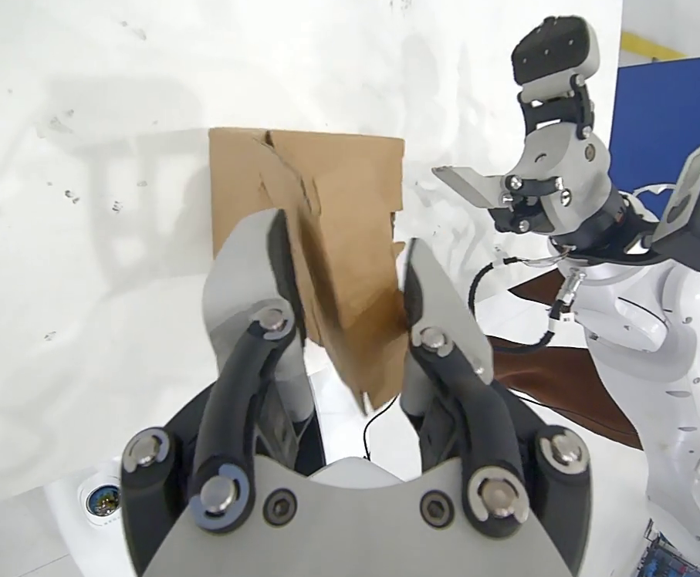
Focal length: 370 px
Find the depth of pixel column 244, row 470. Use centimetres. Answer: 6.5 cm.
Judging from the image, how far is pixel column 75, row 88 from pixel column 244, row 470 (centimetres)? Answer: 20.4 cm.
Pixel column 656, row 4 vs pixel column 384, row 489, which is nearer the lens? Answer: Pixel column 384, row 489.
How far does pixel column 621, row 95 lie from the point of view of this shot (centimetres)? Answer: 86.4 cm.
